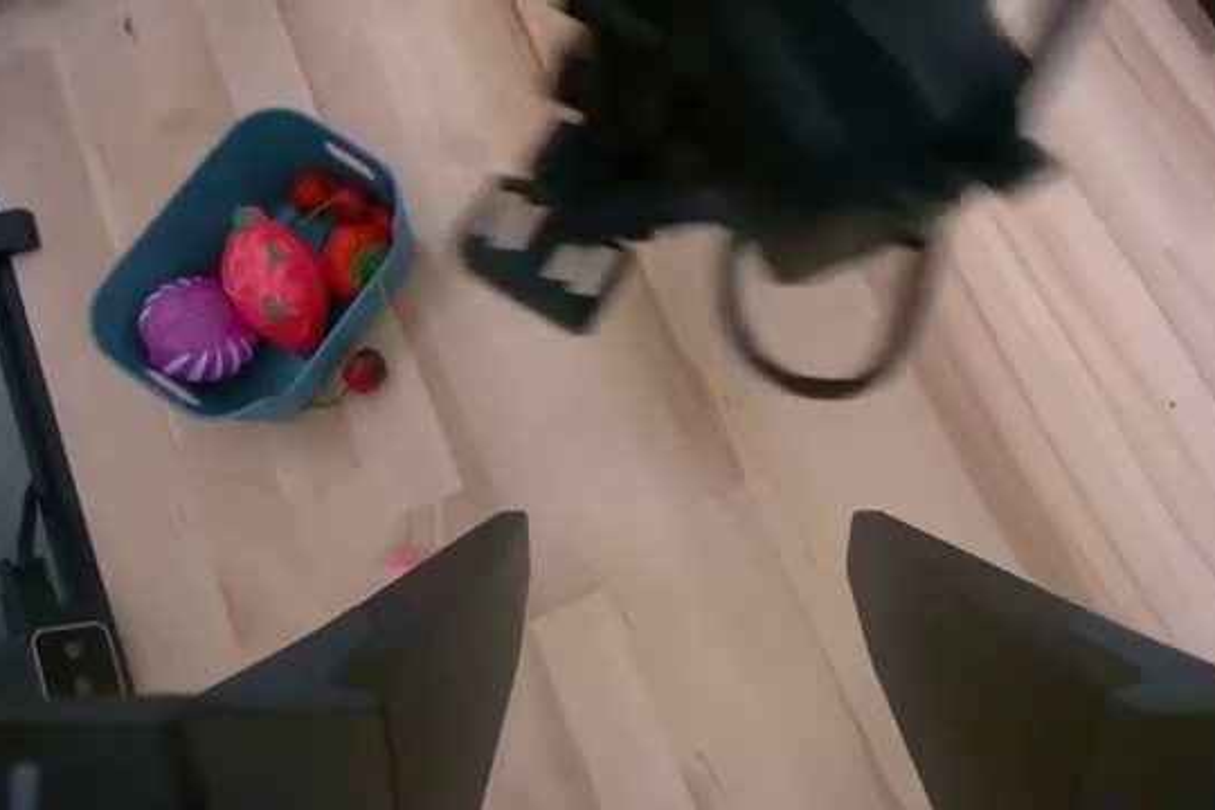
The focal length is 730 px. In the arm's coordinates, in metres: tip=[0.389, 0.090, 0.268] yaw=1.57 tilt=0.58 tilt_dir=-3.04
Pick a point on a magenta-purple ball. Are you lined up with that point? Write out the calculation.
Magenta-purple ball: at (199, 340)
Spot straight below the gripper: (689, 563)
Gap right in the picture ~ -0.244 m
Gap up in the picture ~ 0.108 m
Picture right, in the arm's axes = (cos(yaw), sin(yaw)) = (cos(1.57), sin(1.57)) = (0.001, 1.000)
Picture up, in the arm's axes = (-sin(yaw), cos(yaw)) = (-1.000, 0.001)
Move = gap right * picture right + gap up * picture up = -0.244 * (0.001, 1.000) + 0.108 * (-1.000, 0.001) = (-0.108, -0.244) m
Goal = tip + move = (0.389, 0.090) + (-0.108, -0.244) = (0.281, -0.154) m
Length of the move = sqrt((-0.108)**2 + (-0.244)**2) = 0.267 m
Lined up (within 0.02 m)? 0.267 >= 0.02, so no
